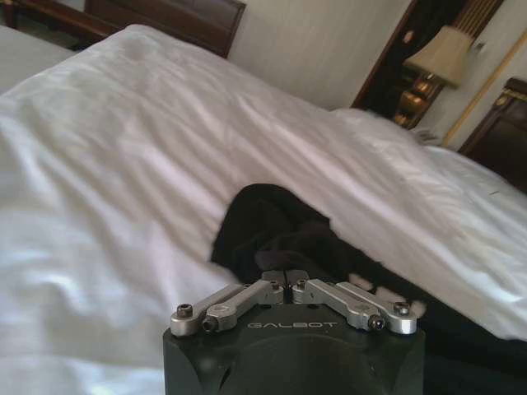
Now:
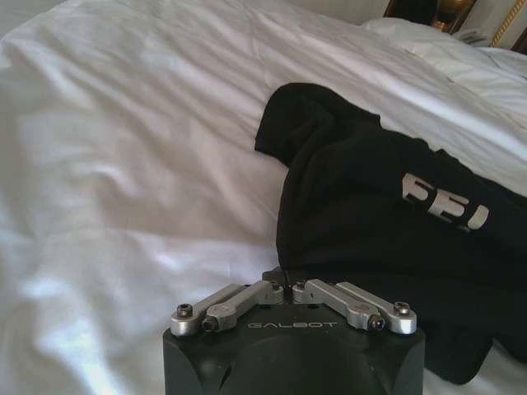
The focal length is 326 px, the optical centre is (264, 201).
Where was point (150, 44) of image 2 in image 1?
[129, 129]
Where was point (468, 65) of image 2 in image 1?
[418, 168]
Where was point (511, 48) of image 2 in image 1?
[458, 149]
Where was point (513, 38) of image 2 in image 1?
[461, 140]
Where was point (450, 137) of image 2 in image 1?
[394, 245]
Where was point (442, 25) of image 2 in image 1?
[403, 119]
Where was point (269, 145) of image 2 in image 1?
[222, 258]
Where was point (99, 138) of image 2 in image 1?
[58, 242]
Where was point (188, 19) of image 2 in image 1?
[172, 98]
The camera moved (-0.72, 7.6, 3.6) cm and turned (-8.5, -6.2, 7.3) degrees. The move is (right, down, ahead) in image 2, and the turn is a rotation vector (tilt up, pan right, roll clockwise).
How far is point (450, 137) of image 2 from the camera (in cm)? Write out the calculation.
Match in image 1: (394, 245)
Lens distortion: small
With the camera's turn undone = (394, 245) rotated by (8.5, 6.2, -7.3) degrees = (438, 178)
Shift in y = 178 - 137 = 41 px
Pixels from centre = 178 - 201 = -23 px
Depth = (focal length * move down - pixels from centre * move ahead) / shift = (326 * 7.6 - (-23) * 3.6) / 41 = (2477.6 - (-82.8)) / 41 = 2560.4 / 41 = 62.4 cm
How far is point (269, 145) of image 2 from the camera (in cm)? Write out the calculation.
Match in image 1: (222, 258)
Lens distortion: small
With the camera's turn undone = (222, 258) rotated by (8.5, 6.2, -7.3) degrees = (262, 211)
Shift in y = 211 - 145 = 66 px
Pixels from centre = 211 - 201 = 10 px
Depth = (focal length * move down - pixels from centre * move ahead) / shift = (326 * 7.6 - 10 * 3.6) / 66 = (2477.6 - 36) / 66 = 2441.6 / 66 = 37.0 cm
